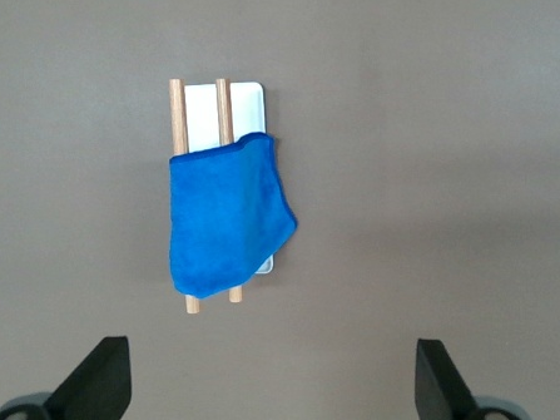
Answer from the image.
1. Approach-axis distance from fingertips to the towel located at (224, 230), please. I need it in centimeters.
35.0
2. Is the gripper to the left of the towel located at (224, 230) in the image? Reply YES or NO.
NO
